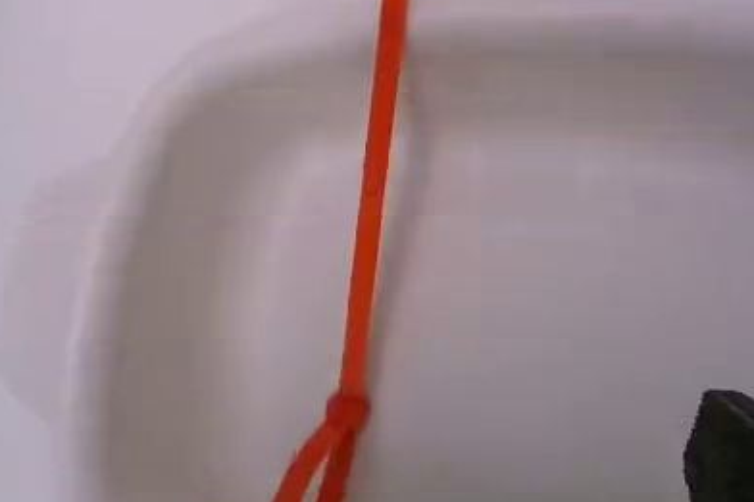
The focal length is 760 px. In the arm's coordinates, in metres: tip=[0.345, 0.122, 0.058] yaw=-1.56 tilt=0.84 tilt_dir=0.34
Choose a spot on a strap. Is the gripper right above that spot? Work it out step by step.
Strap: pixel (329, 451)
Going straight down, the gripper lands at: (469, 429)
Error right in the picture ≈ -0.034 m
Error up in the picture ≈ -0.005 m
Picture right, in the arm's axes = (cos(yaw), sin(yaw)) = (cos(-1.56), sin(-1.56)) = (0.011, -1.000)
Picture up, in the arm's axes = (-sin(yaw), cos(yaw)) = (1.000, 0.011)
Move = error right × picture right + error up × picture up = -0.034 × (0.011, -1.000) + (-0.005) × (1.000, 0.011) = (-0.005, 0.034) m
Goal = tip + move = (0.345, 0.122) + (-0.005, 0.034) = (0.340, 0.156) m
Length of the move = √((-0.005)² + 0.034²) = 0.034 m
Lined up (within 0.02 m)? 0.034 ≥ 0.02, so no
